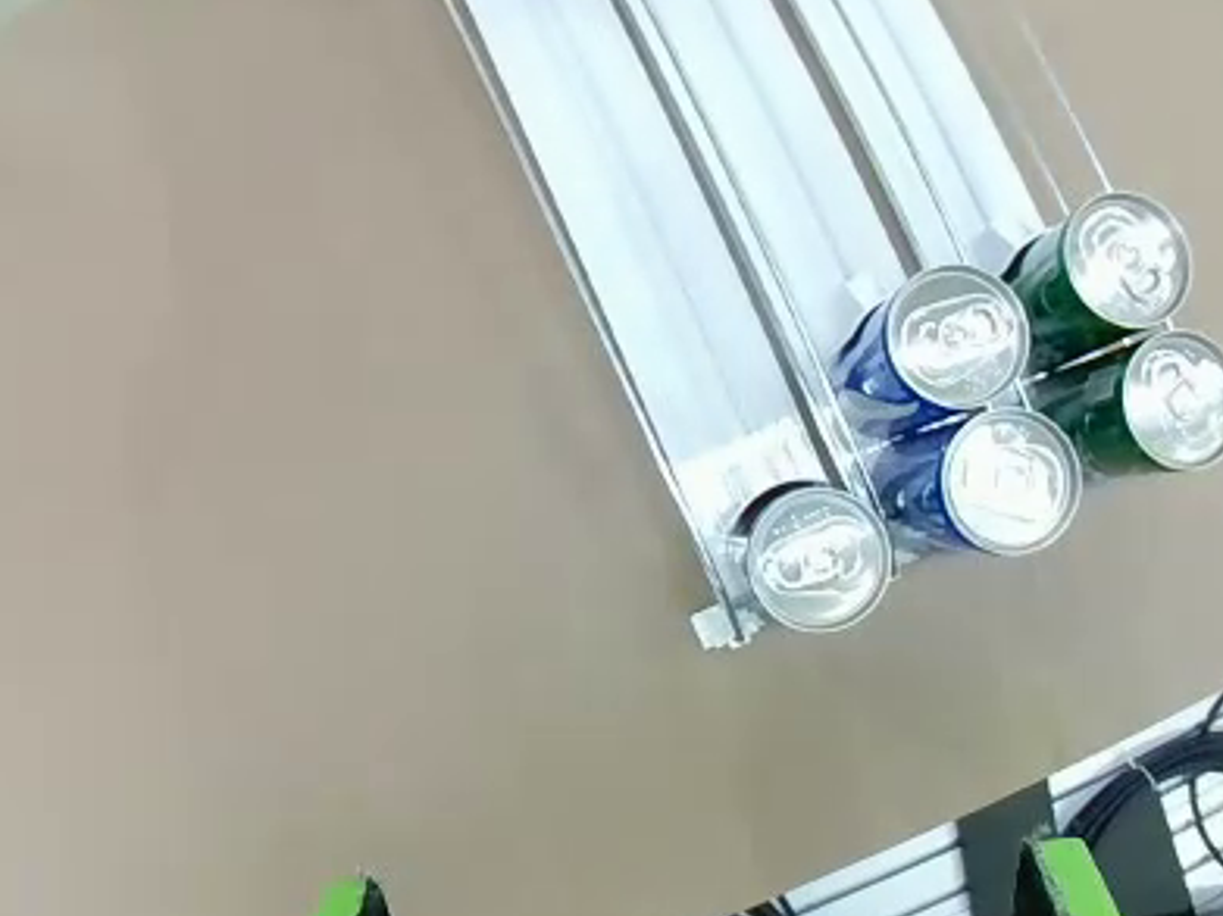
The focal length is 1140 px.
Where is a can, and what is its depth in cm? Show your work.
Position in the image: (999, 483)
Edges: (977, 414), (977, 548)
Apparent size = 548 − 414 = 134 px
Real size ≈ 4.7 cm
Distance = focal length × real size ÷ apparent size = 1140 × 4.7 ÷ 134 = 40.0 cm
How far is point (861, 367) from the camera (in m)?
0.442
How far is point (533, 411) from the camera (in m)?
0.523
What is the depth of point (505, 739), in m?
0.533
